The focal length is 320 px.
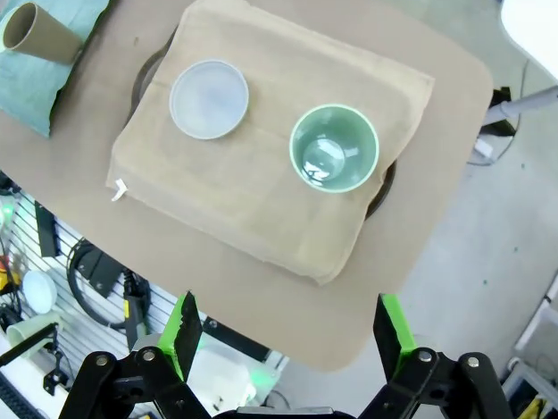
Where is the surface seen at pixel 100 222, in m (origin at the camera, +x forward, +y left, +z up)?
(0.511, 0.314, -0.021)

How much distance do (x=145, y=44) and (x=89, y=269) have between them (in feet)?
1.666

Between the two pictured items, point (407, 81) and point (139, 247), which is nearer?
point (407, 81)

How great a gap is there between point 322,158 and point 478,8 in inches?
61.15

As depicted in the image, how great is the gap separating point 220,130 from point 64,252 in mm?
547

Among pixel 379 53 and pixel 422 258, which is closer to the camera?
pixel 379 53

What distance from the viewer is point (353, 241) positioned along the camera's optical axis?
447 millimetres

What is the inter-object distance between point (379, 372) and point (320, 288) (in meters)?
1.211

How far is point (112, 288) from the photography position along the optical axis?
26.21 inches

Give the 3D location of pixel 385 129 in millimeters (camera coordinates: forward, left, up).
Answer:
(444, -154, 117)

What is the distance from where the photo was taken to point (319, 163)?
457mm

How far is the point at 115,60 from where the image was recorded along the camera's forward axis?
48.8cm

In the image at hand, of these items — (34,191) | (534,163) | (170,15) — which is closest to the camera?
(170,15)

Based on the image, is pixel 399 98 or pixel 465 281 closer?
pixel 399 98

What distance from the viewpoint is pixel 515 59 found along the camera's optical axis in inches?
47.62

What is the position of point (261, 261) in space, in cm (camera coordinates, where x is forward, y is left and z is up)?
(49.2, 2.7, -7.9)

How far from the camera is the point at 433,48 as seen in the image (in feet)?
1.453

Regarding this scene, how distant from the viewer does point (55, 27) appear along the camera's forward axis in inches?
15.29

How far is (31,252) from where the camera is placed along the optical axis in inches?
27.13

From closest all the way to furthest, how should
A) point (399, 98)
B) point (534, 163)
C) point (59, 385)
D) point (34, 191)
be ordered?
point (399, 98) → point (34, 191) → point (59, 385) → point (534, 163)

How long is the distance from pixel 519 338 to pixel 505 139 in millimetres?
1045

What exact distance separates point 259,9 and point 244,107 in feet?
0.614

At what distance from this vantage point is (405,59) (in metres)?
0.449
